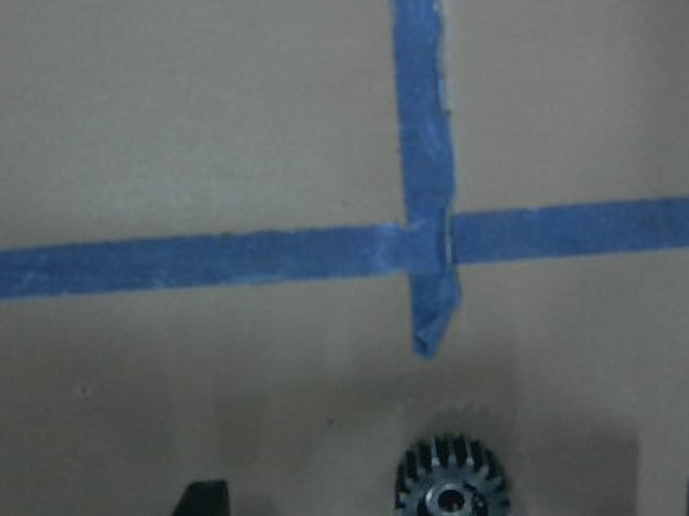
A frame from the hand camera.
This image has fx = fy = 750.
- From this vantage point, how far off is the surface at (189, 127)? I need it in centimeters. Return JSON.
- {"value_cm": 14.2}
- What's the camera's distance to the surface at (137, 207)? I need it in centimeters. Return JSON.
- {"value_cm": 14.6}
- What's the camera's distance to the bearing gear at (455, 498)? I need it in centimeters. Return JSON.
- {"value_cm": 14.9}
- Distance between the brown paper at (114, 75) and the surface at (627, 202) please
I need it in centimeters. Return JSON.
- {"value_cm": 9.9}
